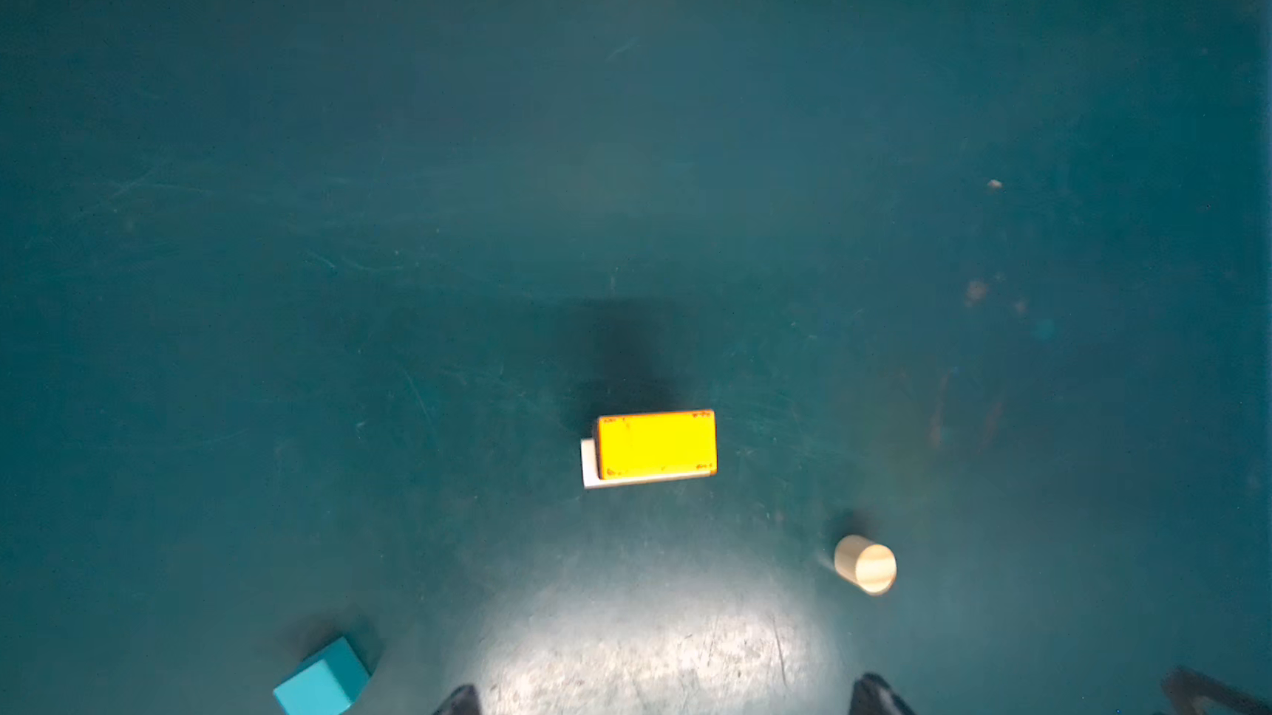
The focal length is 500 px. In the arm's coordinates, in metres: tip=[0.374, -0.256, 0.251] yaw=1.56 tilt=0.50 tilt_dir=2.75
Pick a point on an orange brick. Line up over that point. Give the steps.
Orange brick: at (655, 443)
Where the gripper would land: (587, 497)
Gap right in the image ≈ 0.029 m
Gap up in the image ≈ 0.037 m
Image right, in the arm's axes = (cos(yaw), sin(yaw)) = (cos(1.56), sin(1.56)) = (0.011, 1.000)
Image up, in the arm's axes = (-sin(yaw), cos(yaw)) = (-1.000, 0.011)
Move = gap right × image right + gap up × image up = 0.029 × (0.011, 1.000) + 0.037 × (-1.000, 0.011) = (-0.037, 0.029) m
Target = tip + move = (0.374, -0.256) + (-0.037, 0.029) = (0.337, -0.227) m
Distance to move = √((-0.037)² + 0.029²) = 0.047 m
Lined up to begin with (within 0.02 m)? 0.047 ≥ 0.02, so no
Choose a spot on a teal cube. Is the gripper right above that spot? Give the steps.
Teal cube: at (321, 685)
Where the gripper would land: (587, 497)
Gap right in the image ≈ -0.146 m
Gap up in the image ≈ -0.087 m
Image right, in the arm's axes = (cos(yaw), sin(yaw)) = (cos(1.56), sin(1.56)) = (0.011, 1.000)
Image up, in the arm's axes = (-sin(yaw), cos(yaw)) = (-1.000, 0.011)
Move = gap right × image right + gap up × image up = -0.146 × (0.011, 1.000) + (-0.087) × (-1.000, 0.011) = (0.085, -0.147) m
Target = tip + move = (0.374, -0.256) + (0.085, -0.147) = (0.459, -0.403) m
Distance to move = √(0.085² + (-0.147)²) = 0.170 m
Lined up (within 0.02 m)? 0.170 ≥ 0.02, so no
